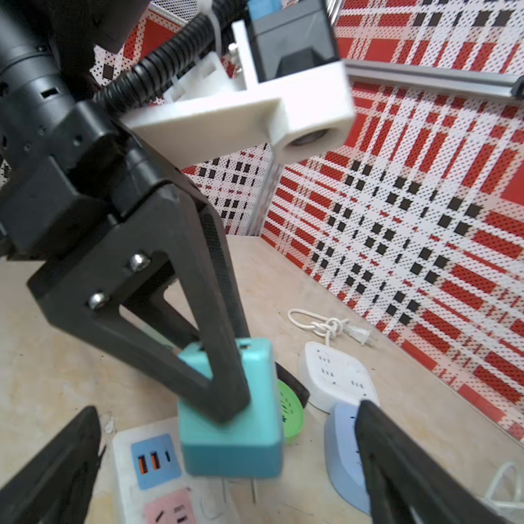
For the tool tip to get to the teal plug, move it 6 mm right, 24 mm down and 7 mm forward.
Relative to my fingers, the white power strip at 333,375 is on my right.
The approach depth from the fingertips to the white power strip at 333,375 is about 220 mm.
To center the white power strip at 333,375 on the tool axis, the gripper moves 150 mm right and 224 mm down.
